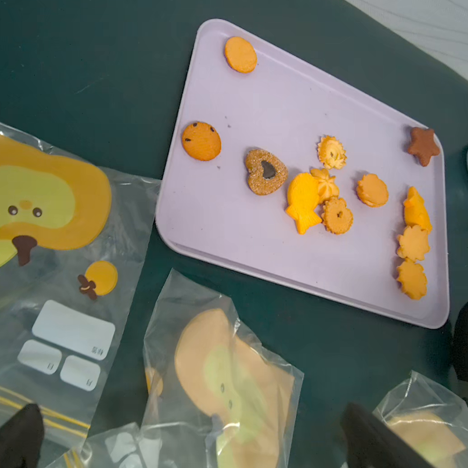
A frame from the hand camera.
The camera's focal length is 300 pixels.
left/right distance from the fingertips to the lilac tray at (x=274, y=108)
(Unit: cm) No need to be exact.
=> Right 10 centimetres
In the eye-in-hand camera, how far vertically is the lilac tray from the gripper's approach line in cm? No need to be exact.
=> Up 7 centimetres
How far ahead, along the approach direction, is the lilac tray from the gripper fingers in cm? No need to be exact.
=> 33 centimetres
